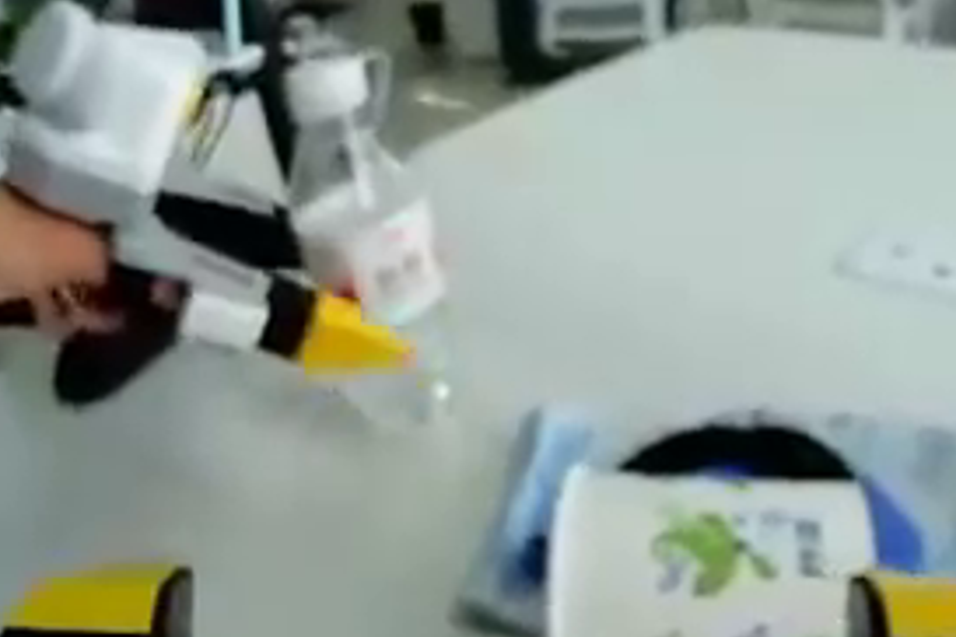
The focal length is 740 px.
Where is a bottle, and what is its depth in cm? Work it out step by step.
Pixel: (358, 204)
Opposite edges: (304, 258), (432, 220)
Apparent size = sqrt((432 - 304)**2 + (258 - 220)**2) = 134 px
Actual size ~ 5.8 cm
Depth = focal length * actual size / apparent size = 740 * 5.8 / 134 = 32.0 cm
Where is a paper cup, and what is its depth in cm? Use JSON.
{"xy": [695, 589], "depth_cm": 16.1}
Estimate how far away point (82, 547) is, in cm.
30.2
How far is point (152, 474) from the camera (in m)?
0.349
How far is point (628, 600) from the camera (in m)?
0.161
